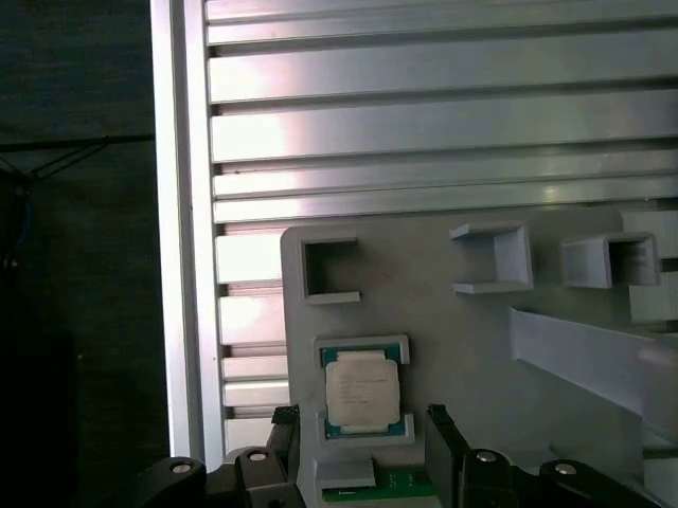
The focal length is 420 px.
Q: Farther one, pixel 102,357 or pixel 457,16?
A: Pixel 102,357
